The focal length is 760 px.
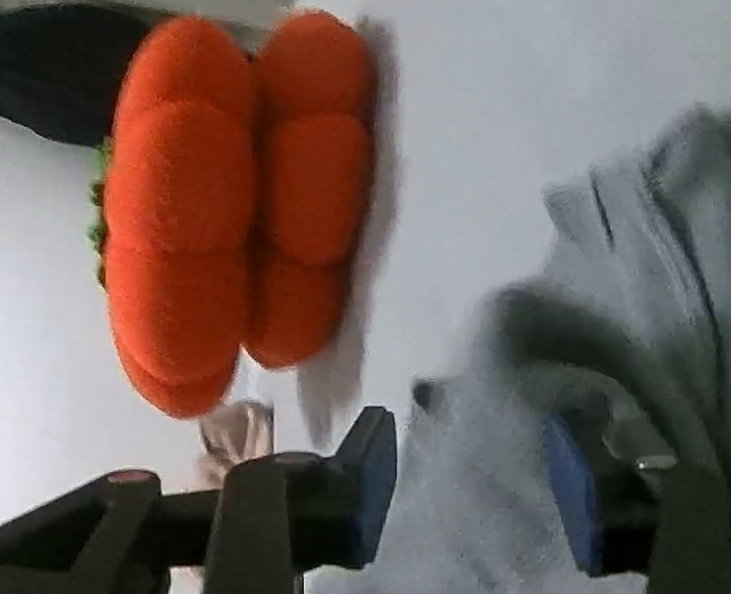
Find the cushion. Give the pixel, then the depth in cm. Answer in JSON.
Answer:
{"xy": [234, 208], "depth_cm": 61.2}

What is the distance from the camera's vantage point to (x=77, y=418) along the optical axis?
2075mm

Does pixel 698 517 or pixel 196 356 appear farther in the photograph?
pixel 196 356

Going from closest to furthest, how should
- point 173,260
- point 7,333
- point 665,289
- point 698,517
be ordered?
point 698,517
point 665,289
point 173,260
point 7,333

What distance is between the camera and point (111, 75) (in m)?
2.447

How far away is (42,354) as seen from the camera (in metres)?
2.127

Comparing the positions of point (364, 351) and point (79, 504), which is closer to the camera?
point (79, 504)

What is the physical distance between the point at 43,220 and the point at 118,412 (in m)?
0.692

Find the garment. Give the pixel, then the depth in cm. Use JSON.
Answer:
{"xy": [706, 260], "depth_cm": 17.9}

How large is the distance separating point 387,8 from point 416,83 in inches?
6.37

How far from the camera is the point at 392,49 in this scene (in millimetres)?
636

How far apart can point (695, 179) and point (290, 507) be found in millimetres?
145

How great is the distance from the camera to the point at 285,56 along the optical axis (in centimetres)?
68.3

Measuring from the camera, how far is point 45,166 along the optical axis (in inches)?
96.94

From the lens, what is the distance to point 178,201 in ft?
1.912

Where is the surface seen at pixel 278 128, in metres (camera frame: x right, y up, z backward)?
(-0.078, 0.147, -0.660)

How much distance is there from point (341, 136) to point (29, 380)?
1.774 metres

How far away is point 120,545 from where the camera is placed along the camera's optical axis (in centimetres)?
7.7

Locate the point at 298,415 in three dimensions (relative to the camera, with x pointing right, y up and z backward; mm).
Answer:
(-81, -140, -896)
